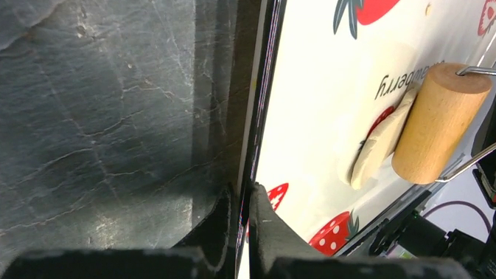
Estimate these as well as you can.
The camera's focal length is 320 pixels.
1. Measure the width of the wooden rolling pin from the image.
0.040 metres
2. Actual length of the wooden rolling pin, please.
0.089 metres
3. Tell me the distance between the camera and the dumpling wrapper.
0.234 metres
